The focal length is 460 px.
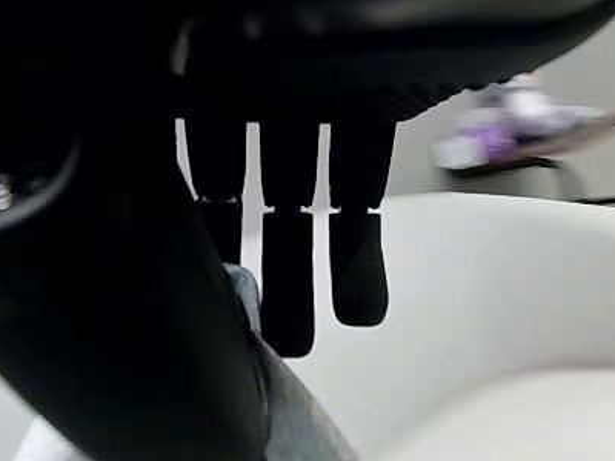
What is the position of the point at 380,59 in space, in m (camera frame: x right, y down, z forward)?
(0.011, -0.026, 0.075)

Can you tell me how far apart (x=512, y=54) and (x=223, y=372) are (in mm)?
69

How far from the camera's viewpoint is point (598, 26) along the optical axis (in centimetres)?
8.4

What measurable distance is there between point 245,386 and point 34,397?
3.1 cm

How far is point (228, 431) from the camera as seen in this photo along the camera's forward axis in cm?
7.1

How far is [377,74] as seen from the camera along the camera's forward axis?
7.9cm

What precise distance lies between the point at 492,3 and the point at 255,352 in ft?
0.224

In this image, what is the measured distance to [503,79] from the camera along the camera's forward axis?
8.4 cm

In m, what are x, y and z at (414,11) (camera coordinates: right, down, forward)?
(0.015, -0.031, 0.069)

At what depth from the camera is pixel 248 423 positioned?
7.4cm

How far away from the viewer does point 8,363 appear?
5.8 cm

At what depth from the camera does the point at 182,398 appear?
0.209ft

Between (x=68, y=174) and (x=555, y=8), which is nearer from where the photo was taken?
(x=68, y=174)

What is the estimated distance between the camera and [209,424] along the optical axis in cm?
6.8

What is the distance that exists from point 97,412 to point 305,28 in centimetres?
6.1

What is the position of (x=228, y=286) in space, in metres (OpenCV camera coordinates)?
(-0.013, 0.009, 0.073)

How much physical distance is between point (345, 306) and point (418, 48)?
0.082 metres

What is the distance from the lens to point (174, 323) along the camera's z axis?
0.061 meters

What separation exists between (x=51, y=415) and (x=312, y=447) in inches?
1.91
